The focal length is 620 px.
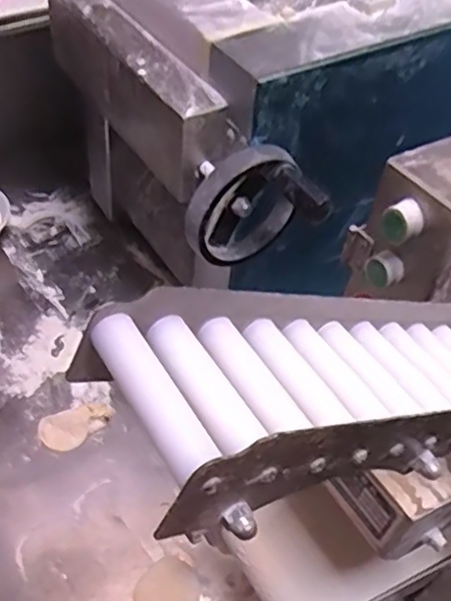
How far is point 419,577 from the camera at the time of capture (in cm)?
57.8

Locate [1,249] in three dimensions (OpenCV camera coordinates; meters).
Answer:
(-0.373, -0.085, 1.032)

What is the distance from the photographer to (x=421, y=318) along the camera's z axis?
0.477 meters

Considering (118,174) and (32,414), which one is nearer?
(32,414)

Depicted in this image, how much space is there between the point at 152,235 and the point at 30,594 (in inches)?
24.63

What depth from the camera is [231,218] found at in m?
0.652

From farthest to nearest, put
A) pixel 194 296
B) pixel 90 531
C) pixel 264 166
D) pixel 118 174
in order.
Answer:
1. pixel 118 174
2. pixel 90 531
3. pixel 264 166
4. pixel 194 296

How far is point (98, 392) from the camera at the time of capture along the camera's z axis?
0.833 metres

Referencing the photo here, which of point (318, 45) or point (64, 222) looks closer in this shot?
point (318, 45)

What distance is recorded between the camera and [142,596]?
637 millimetres

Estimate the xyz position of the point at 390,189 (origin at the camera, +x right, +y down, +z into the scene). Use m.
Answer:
(0.121, -0.078, 0.513)

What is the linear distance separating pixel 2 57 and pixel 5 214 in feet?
0.731

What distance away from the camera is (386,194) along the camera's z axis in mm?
518

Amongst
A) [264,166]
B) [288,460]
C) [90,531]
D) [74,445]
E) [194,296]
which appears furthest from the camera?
[74,445]

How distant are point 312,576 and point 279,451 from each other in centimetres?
38.3

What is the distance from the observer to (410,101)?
2.428 feet

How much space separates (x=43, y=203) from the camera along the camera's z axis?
1.116 meters

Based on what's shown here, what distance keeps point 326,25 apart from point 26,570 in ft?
2.099

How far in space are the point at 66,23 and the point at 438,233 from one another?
1.893ft

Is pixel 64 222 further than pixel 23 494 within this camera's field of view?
Yes

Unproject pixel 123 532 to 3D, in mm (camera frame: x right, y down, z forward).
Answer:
(-118, 272, 690)

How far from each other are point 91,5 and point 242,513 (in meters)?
0.702

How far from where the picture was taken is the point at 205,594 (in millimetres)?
649
